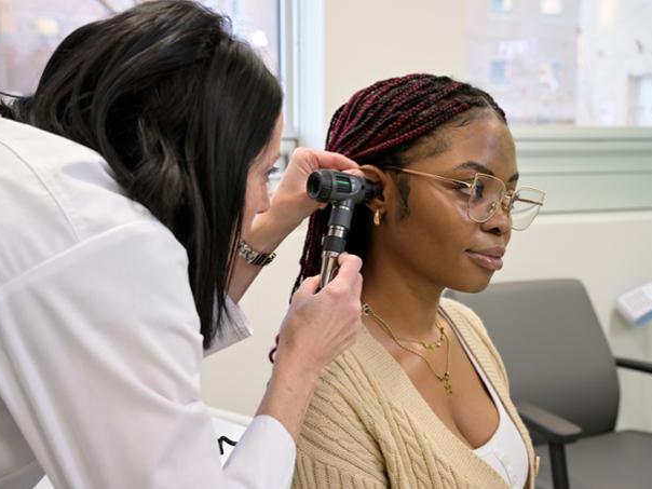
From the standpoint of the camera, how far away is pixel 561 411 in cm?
197

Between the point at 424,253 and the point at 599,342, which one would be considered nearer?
the point at 424,253

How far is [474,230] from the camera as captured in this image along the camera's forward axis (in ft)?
3.42

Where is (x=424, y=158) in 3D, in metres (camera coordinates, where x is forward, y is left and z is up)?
(1.04, -0.16, 0.14)

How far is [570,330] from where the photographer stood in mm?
2046

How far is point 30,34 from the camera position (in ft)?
5.42

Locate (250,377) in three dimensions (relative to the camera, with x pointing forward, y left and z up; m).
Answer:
(1.81, 0.21, -0.37)

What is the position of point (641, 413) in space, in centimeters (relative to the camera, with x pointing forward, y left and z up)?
(244, -118, -63)

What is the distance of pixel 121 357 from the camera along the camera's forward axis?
0.62m

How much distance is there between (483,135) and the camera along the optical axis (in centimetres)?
105

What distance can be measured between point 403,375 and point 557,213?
150cm

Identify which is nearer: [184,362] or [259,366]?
[184,362]

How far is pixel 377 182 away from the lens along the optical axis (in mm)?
1070

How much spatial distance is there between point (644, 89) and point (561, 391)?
137cm

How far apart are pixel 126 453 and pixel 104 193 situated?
0.84 feet

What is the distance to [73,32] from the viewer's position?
794mm

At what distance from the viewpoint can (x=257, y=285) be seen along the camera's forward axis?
1.76 metres

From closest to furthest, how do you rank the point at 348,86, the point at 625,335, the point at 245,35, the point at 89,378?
the point at 89,378
the point at 245,35
the point at 348,86
the point at 625,335

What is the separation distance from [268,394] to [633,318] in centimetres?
189

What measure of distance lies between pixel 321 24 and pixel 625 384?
1702 millimetres

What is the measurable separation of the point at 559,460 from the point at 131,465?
3.70 feet

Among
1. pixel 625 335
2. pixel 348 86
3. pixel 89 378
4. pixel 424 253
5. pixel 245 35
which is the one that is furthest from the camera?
pixel 625 335

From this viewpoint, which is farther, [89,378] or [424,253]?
[424,253]
